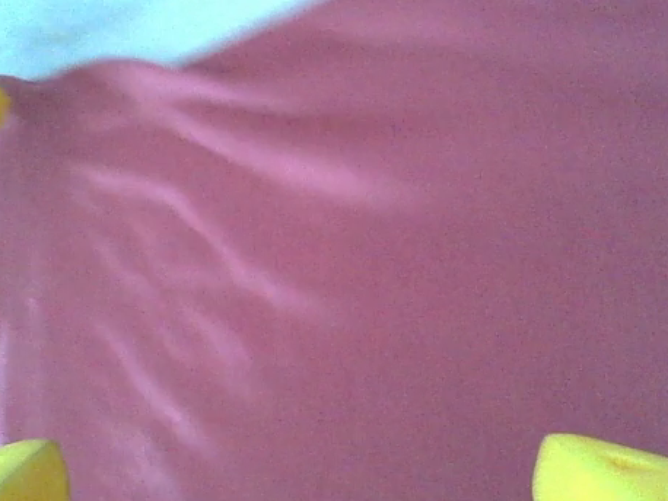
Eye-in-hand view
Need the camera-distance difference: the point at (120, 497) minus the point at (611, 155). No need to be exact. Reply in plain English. Close to 7 cm.
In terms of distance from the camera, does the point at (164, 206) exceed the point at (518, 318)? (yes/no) Yes.
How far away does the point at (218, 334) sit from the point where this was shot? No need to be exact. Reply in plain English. Roughly 25 cm.
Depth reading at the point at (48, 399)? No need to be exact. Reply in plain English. About 29 cm from the camera.
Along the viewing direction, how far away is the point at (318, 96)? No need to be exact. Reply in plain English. Depth: 24 cm.
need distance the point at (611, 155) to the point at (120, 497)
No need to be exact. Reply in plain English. Best guess: 25 cm.
